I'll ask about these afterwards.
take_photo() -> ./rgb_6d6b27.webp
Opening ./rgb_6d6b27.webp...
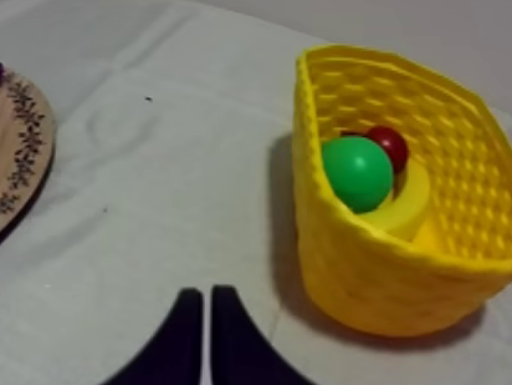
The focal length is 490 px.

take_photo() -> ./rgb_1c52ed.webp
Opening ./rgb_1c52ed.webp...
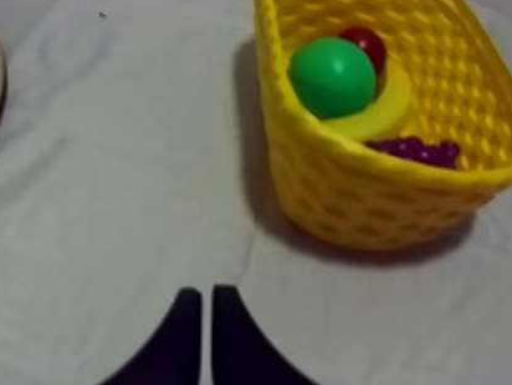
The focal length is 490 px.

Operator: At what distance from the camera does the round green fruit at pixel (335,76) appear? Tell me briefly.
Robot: 13.0 inches or so.
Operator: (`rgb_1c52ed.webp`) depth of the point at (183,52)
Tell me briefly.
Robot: About 15.4 inches.
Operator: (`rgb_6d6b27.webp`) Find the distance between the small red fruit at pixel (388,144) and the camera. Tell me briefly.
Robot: Estimated at 16.2 inches.
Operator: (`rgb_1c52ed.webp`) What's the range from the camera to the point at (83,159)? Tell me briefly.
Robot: About 12.4 inches.
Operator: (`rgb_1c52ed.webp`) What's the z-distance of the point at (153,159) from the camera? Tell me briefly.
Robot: Estimated at 12.8 inches.
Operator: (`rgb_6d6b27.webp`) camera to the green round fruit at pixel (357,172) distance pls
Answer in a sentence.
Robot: The depth is 14.2 inches.
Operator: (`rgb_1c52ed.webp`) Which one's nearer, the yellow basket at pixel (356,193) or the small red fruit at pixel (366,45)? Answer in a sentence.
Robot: That would be the yellow basket.
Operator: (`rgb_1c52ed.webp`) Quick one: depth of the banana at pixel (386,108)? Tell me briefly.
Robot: About 13.9 inches from the camera.
